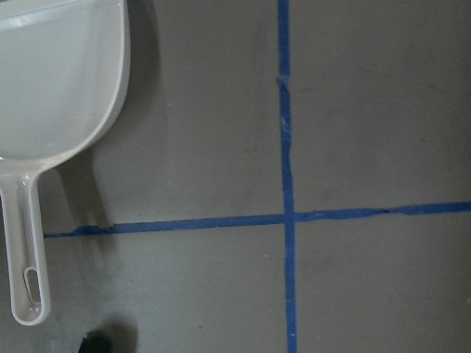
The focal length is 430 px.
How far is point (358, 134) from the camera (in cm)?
41.0
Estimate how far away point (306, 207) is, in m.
0.425
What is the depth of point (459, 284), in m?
0.429
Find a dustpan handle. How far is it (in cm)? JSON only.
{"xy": [24, 237], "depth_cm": 37.3}
